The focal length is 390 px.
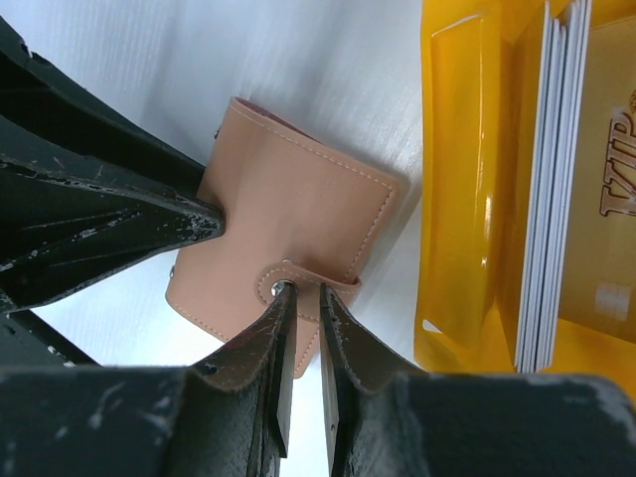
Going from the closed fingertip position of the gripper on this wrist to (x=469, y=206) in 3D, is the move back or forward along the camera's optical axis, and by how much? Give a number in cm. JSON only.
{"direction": "back", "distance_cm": 4.1}

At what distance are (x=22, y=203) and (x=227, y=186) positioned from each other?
0.070m

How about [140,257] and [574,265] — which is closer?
[574,265]

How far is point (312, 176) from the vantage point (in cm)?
15.0

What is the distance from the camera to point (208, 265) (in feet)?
0.579

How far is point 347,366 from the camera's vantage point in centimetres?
7.7

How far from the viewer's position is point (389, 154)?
0.502ft

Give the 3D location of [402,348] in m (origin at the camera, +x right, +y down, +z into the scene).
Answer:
(0.037, 0.047, 0.171)

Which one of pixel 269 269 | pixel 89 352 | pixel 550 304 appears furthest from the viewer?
pixel 89 352

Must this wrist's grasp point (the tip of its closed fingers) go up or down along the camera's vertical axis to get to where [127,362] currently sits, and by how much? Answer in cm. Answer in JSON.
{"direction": "down", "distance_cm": 5.6}

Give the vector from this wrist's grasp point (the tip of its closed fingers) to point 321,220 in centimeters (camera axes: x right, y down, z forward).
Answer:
(0.5, -2.9, 0.4)

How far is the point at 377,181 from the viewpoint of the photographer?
5.73 inches

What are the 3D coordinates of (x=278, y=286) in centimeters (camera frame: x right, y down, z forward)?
(-1.6, 1.9, 16.4)

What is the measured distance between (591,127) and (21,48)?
18.2cm

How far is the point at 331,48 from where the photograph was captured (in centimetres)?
15.1

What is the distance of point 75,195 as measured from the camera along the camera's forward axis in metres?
0.128

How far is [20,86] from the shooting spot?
0.127 m

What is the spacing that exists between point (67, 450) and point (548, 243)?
0.312 ft

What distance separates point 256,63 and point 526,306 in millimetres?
138

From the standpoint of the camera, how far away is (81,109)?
0.138m

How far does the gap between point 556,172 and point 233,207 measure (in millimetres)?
119

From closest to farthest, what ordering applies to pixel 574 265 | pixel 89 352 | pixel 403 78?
pixel 574 265
pixel 403 78
pixel 89 352

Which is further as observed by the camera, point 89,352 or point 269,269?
point 89,352

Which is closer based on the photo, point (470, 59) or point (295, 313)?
point (470, 59)

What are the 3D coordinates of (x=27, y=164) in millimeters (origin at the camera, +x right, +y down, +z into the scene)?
(-81, -22, 107)

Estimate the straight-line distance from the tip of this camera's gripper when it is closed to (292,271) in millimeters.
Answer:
15

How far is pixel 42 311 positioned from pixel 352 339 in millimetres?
261
